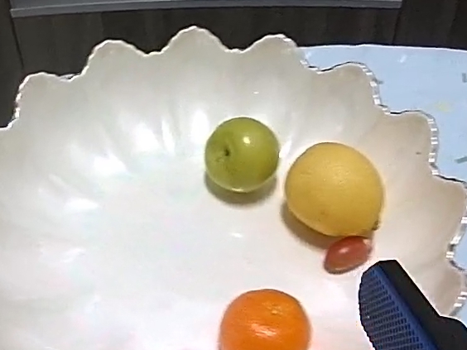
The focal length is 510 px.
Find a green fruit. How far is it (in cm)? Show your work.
Pixel: (242, 154)
Edges: (240, 194), (243, 116)
Size in the image = √((243 − 240)² + (194 − 116)²) = 78 px
Actual size ≈ 4.8 cm
Distance = focal length × actual size / size in the image = 510 × 4.8 / 78 = 31.4 cm
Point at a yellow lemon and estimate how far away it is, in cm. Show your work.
Pixel: (334, 187)
Edges: (334, 142), (334, 238)
Size in the image = 238 − 142 = 96 px
Actual size ≈ 5.6 cm
Distance = focal length × actual size / size in the image = 510 × 5.6 / 96 = 29.8 cm
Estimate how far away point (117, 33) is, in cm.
74.9
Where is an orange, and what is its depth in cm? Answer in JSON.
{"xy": [264, 333], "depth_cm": 22.0}
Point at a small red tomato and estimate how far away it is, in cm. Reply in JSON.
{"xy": [347, 252], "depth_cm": 27.6}
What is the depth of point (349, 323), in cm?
25.1
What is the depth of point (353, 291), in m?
0.27
